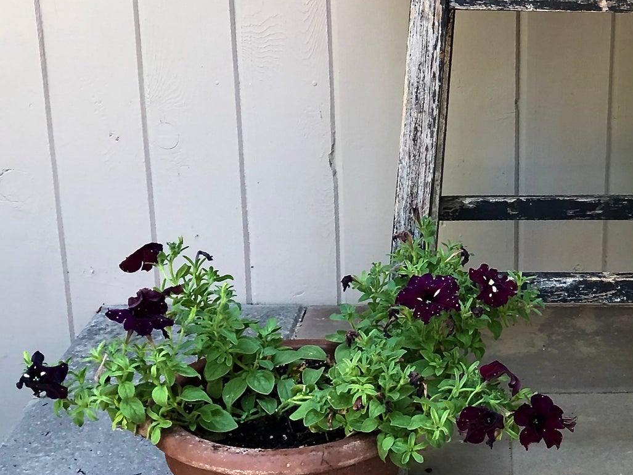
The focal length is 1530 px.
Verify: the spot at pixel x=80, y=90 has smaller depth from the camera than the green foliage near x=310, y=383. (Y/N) N
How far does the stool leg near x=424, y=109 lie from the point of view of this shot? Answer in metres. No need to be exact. Looking through the camera, the stool leg near x=424, y=109 is about 1.7 metres away.
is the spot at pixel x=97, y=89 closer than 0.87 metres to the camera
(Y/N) N
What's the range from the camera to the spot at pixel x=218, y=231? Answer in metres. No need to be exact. Along the camera's viewing axis, the spot at pixel x=218, y=231 is 2.2 metres out.
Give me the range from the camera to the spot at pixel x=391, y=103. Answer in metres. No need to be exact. The camera sees the spot at pixel x=391, y=103 at a depth of 2.2 metres.
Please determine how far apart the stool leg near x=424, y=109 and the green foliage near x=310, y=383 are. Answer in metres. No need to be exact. Taking depth into account, the stool leg near x=424, y=109 and the green foliage near x=310, y=383 are 0.4 metres apart.
